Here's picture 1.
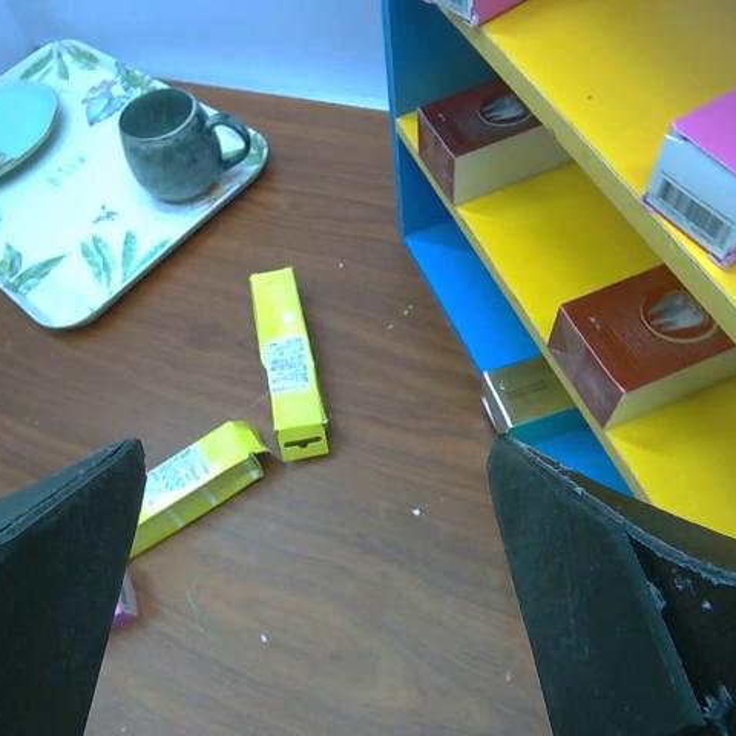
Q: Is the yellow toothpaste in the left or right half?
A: left
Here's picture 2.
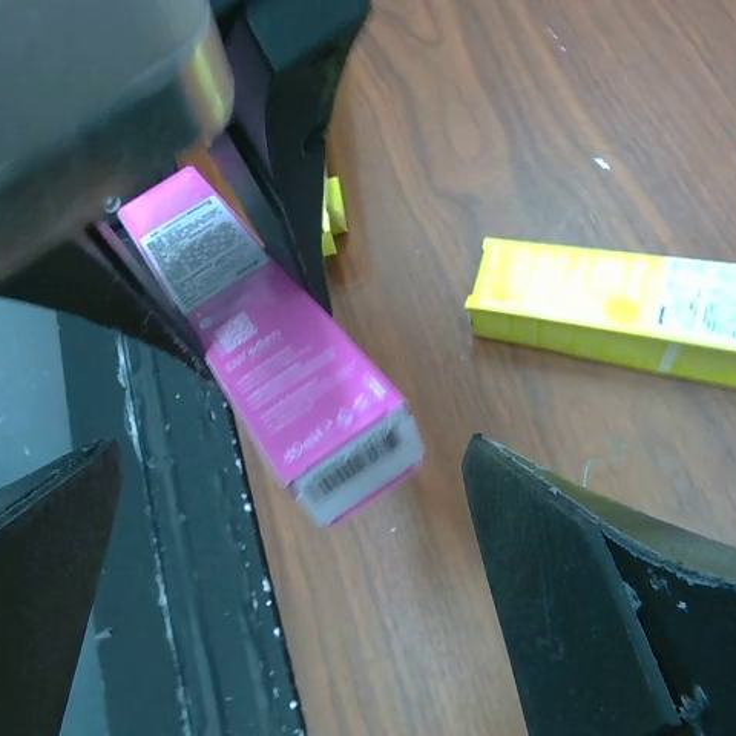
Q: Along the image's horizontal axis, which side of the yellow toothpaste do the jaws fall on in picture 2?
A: left
